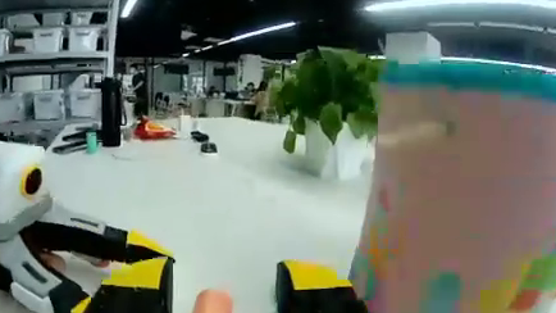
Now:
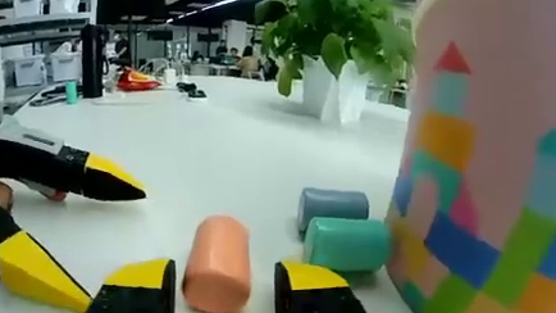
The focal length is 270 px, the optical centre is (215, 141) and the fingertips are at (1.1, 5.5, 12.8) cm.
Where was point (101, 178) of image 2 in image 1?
[141, 251]
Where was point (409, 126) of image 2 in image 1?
[364, 226]
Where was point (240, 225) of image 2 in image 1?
[229, 297]
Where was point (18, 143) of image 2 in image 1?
[68, 225]
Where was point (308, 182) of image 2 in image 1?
[295, 249]
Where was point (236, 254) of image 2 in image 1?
out of view
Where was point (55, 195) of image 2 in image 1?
[100, 263]
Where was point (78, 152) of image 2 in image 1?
[119, 230]
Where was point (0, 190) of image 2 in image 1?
[54, 260]
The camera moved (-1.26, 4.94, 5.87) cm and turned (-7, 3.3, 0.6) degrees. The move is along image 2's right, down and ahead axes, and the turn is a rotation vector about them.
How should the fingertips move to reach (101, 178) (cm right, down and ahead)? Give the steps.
Same point in image 1: (141, 251)
Lens distortion: too large to triangulate
Estimated depth ≈ 16.3 cm
Right of the camera ≈ -7.4 cm
Down from the camera ≈ 2.4 cm
Offset = (right, down, depth) - fingertips = (-7.4, 2.4, 16.3) - (1.1, 5.5, 12.8) = (-8.5, -3.1, 3.5) cm
Between the fingers? no
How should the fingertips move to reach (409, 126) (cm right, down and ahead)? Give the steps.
Same point in image 1: (364, 226)
Lens distortion: too large to triangulate
Estimated depth ≈ 13.4 cm
Right of the camera ≈ 11.9 cm
Down from the camera ≈ -0.9 cm
Offset = (right, down, depth) - fingertips = (11.9, -0.9, 13.4) - (1.1, 5.5, 12.8) = (10.8, -6.4, 0.6) cm
Between the fingers? no
